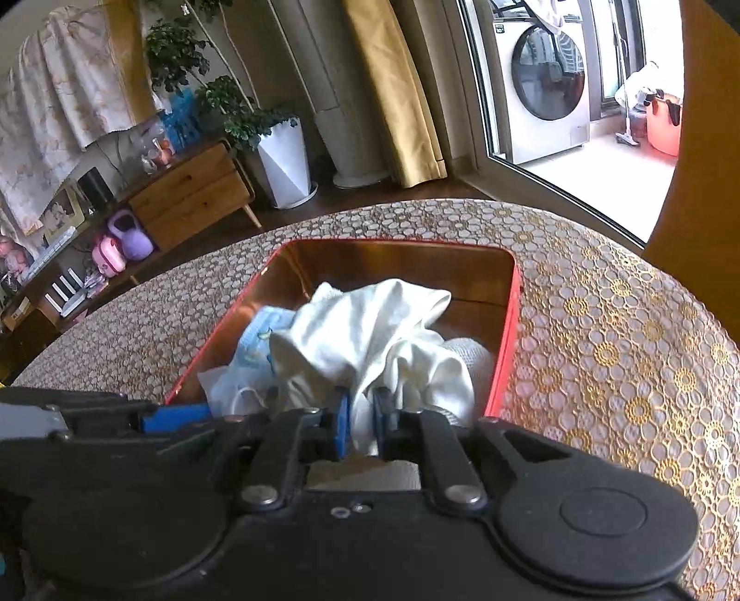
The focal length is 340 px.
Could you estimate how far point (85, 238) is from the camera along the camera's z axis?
4.313ft

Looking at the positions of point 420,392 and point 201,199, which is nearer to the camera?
point 420,392

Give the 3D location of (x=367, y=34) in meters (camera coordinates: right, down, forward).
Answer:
(0.014, -0.987, 0.915)

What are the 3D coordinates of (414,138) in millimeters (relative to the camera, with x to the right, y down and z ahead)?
(199, -694, 1222)

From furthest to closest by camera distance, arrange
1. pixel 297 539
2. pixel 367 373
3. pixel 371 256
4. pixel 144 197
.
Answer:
pixel 144 197, pixel 371 256, pixel 367 373, pixel 297 539

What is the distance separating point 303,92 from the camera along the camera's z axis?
131.8cm

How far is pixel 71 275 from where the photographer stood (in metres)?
1.383

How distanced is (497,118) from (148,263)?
5.689 feet

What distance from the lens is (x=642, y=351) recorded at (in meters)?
0.182

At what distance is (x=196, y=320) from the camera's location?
0.353m

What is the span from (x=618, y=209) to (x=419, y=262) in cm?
133.6

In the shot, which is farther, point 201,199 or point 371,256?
point 201,199

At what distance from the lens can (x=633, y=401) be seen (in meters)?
0.164

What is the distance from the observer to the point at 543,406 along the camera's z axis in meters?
0.187

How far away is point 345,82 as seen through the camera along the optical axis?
3.803 ft

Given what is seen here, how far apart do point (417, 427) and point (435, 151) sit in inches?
55.35

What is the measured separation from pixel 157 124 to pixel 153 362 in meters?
1.505

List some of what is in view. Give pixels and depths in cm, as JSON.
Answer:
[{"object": "white cloth", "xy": [370, 332], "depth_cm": 14.7}]
